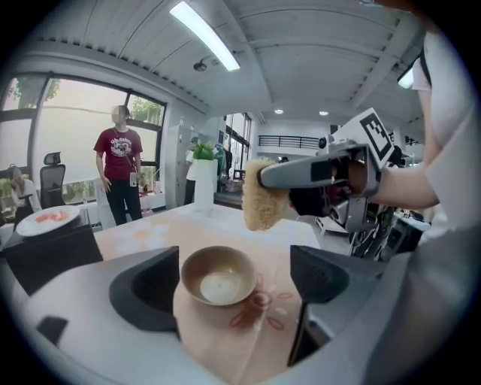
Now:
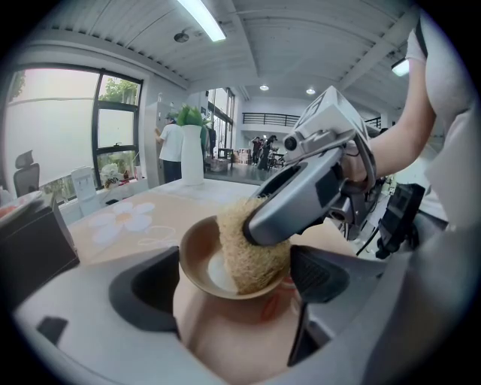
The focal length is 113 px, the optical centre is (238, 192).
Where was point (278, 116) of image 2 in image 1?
[293, 139]
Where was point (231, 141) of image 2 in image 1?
[246, 163]
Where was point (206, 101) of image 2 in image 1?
[224, 124]
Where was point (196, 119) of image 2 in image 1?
[208, 155]
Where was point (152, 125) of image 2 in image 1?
[174, 146]
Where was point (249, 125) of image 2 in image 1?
[264, 148]
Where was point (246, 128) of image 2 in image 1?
[262, 151]
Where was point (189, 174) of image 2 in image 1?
[200, 199]
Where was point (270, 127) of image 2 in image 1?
[284, 149]
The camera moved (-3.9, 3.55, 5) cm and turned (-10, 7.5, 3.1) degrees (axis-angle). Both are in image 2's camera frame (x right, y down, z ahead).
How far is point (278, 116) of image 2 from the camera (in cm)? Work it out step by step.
Match in image 1: (293, 139)
Lens distortion: too large to triangulate
Estimated depth: about 502.5 cm
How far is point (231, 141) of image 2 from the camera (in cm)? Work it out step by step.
Match in image 1: (246, 163)
Lens distortion: small
With the camera's turn undone = (246, 163) rotated by (10, -7.5, -3.1) degrees = (229, 141)
Shift in x = 229 - 231 = -2 px, too small to triangulate
Estimated depth: about 560.9 cm
